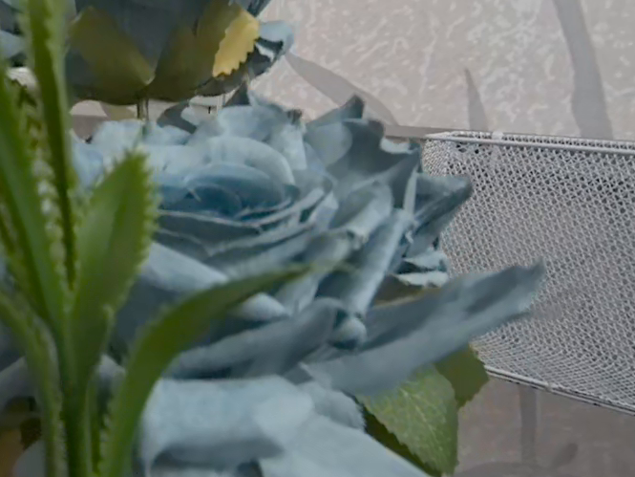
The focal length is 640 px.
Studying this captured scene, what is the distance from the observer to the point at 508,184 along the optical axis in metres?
0.676

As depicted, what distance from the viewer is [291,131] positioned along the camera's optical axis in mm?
135

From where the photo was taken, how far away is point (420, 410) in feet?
0.572

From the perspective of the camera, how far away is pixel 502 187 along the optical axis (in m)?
0.679

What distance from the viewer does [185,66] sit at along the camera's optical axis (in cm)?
16.8

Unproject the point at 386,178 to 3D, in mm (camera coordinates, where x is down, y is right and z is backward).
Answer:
(-12, 12, -152)

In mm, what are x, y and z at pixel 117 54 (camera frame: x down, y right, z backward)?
(-44, -49, -156)

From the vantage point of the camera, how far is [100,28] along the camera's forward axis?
0.488ft

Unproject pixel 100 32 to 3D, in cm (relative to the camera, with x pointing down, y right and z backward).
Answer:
(-4.7, -5.2, -15.0)

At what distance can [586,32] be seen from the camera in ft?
2.225

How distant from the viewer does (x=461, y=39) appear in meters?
0.709

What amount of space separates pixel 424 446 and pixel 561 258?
1.792 ft

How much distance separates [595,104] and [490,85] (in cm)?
8.3

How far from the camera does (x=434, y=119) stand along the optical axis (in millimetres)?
723
